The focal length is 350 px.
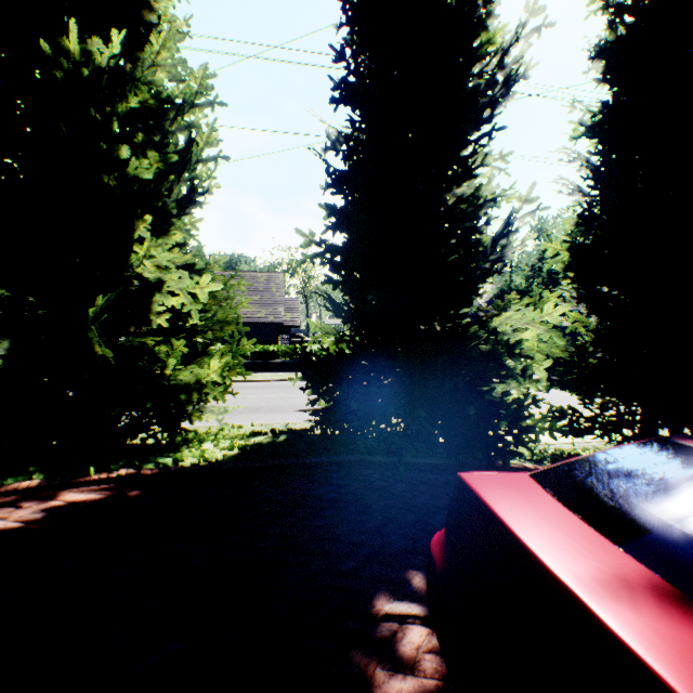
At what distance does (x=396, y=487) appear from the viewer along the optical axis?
444cm

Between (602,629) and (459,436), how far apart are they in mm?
4705

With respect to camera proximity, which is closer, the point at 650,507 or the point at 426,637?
the point at 650,507

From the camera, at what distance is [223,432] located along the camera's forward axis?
18.9ft

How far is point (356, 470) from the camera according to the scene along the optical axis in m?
4.83

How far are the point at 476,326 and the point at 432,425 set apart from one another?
6.62ft

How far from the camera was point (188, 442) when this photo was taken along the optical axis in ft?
17.8

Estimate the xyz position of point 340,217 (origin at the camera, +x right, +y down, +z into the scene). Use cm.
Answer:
(-11, -238, 638)

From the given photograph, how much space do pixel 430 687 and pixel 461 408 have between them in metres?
3.88

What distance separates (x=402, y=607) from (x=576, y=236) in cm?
918

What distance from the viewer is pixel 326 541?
313 centimetres

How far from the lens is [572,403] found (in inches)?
575

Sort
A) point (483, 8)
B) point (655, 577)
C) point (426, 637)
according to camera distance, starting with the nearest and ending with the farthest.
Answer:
point (655, 577)
point (426, 637)
point (483, 8)

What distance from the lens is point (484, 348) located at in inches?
238

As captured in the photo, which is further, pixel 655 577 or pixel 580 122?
pixel 580 122

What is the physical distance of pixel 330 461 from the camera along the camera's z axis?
492 centimetres

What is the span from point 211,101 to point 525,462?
835cm

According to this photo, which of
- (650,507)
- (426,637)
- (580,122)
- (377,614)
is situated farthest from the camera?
(580,122)

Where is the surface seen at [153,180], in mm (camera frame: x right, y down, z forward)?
(-3136, -2696, 5621)

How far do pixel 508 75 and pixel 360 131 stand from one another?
8.59ft

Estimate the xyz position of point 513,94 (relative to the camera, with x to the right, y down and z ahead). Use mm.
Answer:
(2935, -4416, 6078)

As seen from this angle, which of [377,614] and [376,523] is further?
[376,523]

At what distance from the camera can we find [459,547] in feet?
5.83
